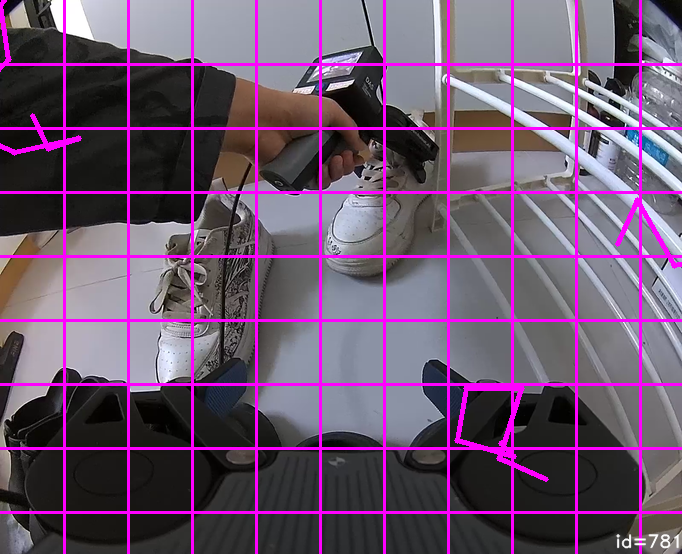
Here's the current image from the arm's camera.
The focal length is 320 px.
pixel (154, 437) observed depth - 6 centimetres
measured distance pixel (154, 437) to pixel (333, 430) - 25 centimetres
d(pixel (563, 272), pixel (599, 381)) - 15 centimetres
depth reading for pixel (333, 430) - 28 centimetres
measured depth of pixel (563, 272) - 32 centimetres
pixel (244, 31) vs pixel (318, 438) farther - pixel (244, 31)
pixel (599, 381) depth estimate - 23 centimetres
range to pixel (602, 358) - 25 centimetres
